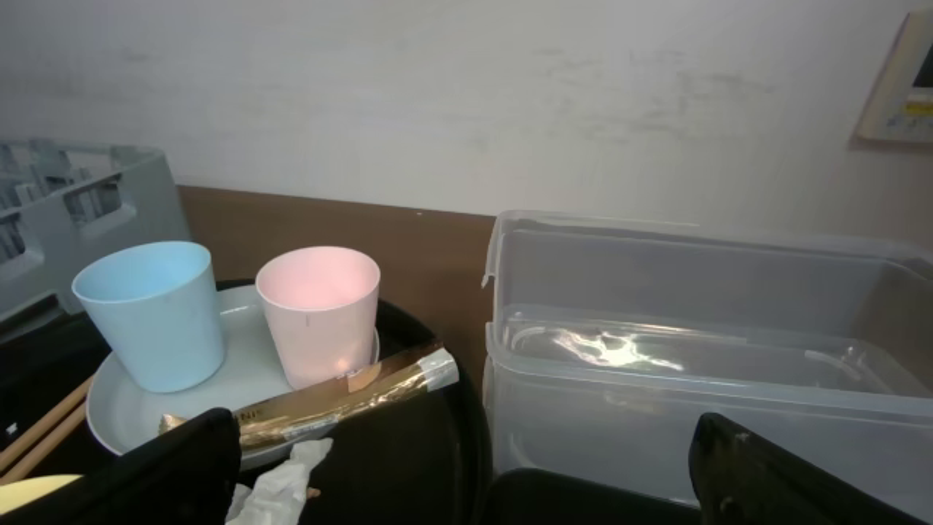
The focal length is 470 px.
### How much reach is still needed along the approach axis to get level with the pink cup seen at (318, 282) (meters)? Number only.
0.225

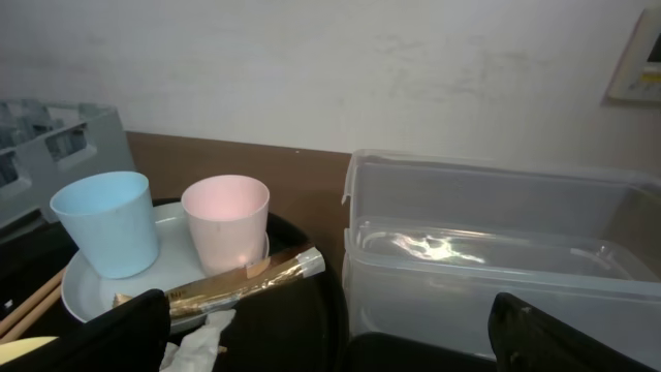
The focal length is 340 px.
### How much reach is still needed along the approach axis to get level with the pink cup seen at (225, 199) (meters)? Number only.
0.225

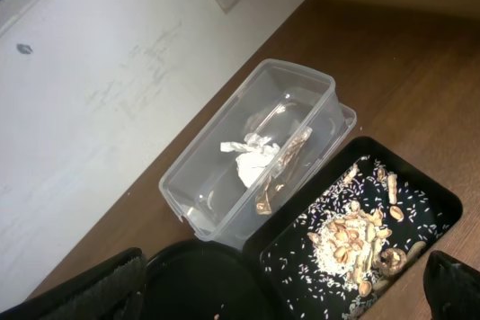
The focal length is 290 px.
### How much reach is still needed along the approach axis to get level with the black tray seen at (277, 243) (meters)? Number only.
0.299

